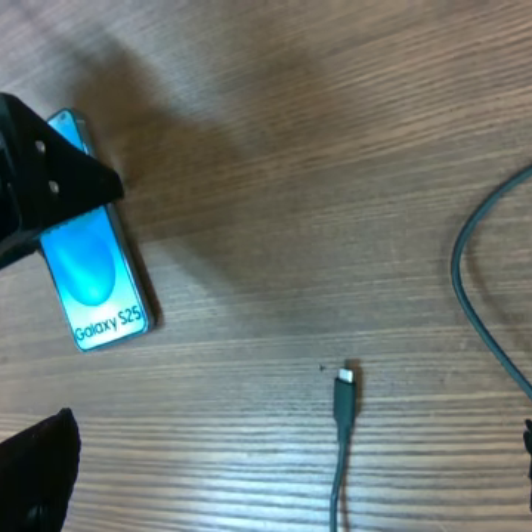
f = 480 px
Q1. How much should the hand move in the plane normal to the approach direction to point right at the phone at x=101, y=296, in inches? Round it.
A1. 5 inches to the left; 3 inches down

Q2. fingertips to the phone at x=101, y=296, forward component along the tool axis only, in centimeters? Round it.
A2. roughly 19 centimeters

